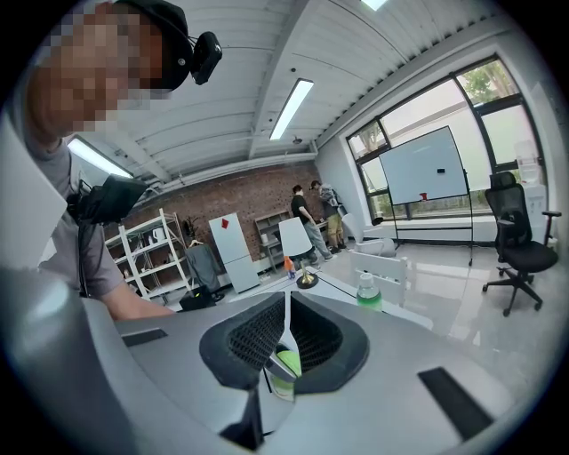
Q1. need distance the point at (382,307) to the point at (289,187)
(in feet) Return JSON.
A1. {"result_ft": 10.9}

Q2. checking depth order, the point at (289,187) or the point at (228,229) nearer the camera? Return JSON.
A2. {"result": "point at (228,229)"}

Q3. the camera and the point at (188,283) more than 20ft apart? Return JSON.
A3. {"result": false}

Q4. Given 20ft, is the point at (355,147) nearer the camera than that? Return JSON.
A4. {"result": true}

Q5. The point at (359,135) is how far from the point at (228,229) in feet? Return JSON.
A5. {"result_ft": 11.3}

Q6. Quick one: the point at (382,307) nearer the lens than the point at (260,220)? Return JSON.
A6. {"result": true}

